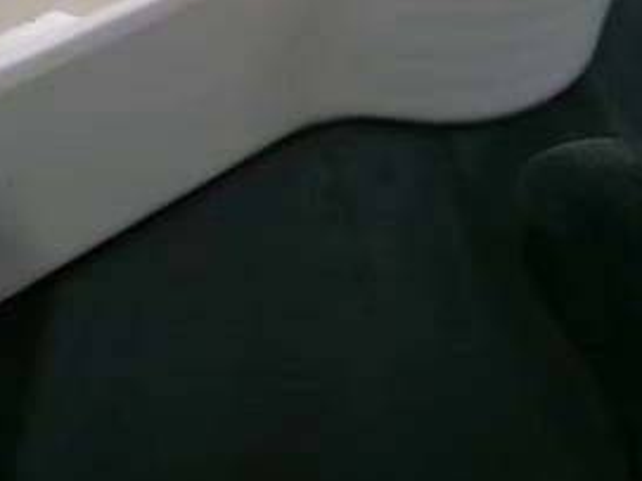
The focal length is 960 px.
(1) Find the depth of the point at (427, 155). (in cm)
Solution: Its depth is about 14.2 centimeters.
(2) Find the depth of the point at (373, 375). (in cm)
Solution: Its depth is about 11.6 centimeters.
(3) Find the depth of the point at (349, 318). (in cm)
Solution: Its depth is about 12.2 centimeters.
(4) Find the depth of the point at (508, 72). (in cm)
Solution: Its depth is about 13.8 centimeters.
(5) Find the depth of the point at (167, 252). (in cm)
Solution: Its depth is about 12.9 centimeters.
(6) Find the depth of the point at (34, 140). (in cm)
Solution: Its depth is about 10.3 centimeters.
